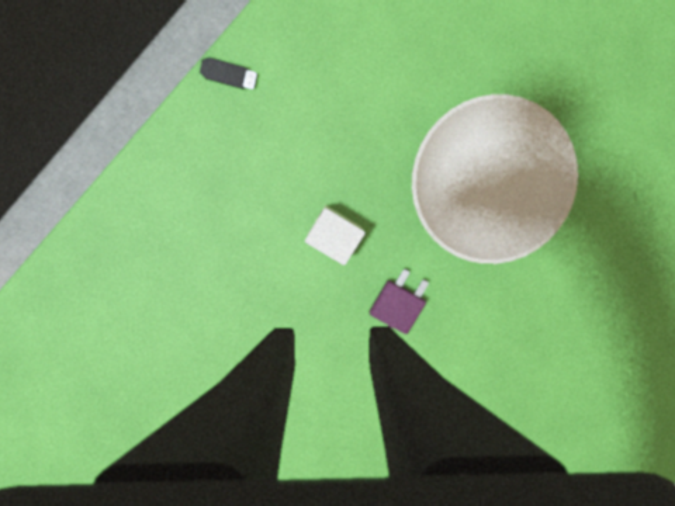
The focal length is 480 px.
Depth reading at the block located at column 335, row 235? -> 42.8 cm.
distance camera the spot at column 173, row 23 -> 103.5 cm.
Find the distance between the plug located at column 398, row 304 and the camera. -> 46.6 cm.
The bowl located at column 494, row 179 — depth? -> 46.1 cm.
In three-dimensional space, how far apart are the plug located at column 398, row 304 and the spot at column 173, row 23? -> 89.1 cm.
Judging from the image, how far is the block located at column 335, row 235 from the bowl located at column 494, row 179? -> 16.7 cm.
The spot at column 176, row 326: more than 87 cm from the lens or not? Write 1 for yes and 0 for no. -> 0
